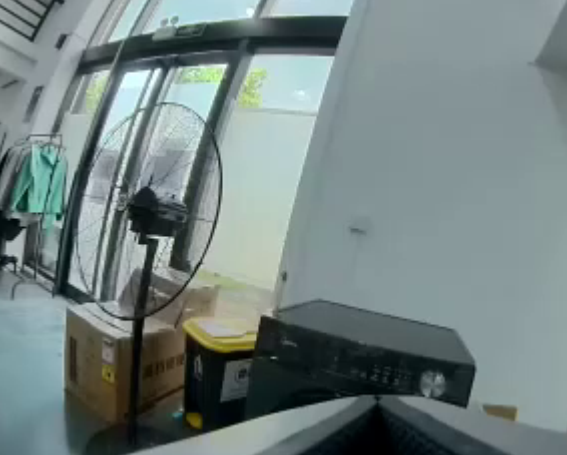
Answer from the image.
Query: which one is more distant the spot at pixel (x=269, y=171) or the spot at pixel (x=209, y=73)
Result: spot at pixel (x=209, y=73)
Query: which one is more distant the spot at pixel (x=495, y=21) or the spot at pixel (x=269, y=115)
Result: spot at pixel (x=269, y=115)
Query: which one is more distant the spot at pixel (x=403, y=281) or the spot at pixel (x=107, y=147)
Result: spot at pixel (x=107, y=147)
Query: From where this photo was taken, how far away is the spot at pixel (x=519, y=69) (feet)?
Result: 4.0
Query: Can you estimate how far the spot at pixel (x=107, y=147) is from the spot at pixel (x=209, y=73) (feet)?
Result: 4.0
